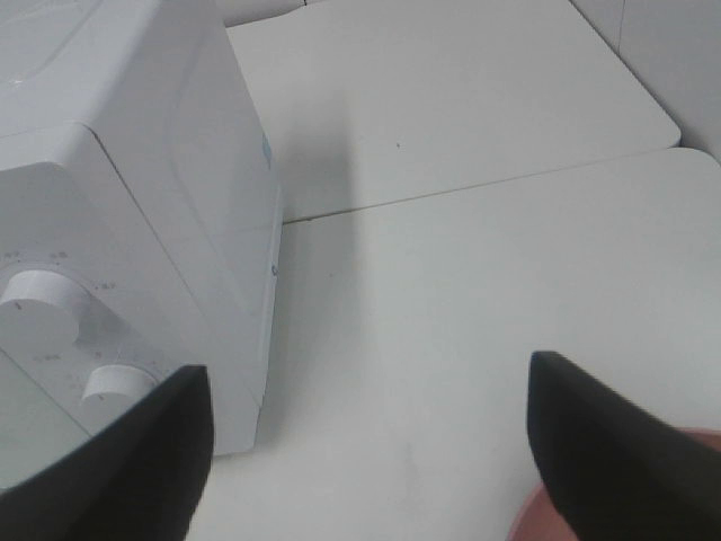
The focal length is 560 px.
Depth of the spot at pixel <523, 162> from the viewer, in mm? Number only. 565
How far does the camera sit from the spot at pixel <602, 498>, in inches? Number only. 4
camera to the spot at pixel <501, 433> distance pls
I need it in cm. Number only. 37
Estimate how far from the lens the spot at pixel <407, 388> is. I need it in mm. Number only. 407
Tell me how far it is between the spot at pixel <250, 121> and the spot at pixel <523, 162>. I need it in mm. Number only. 270
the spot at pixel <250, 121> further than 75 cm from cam no
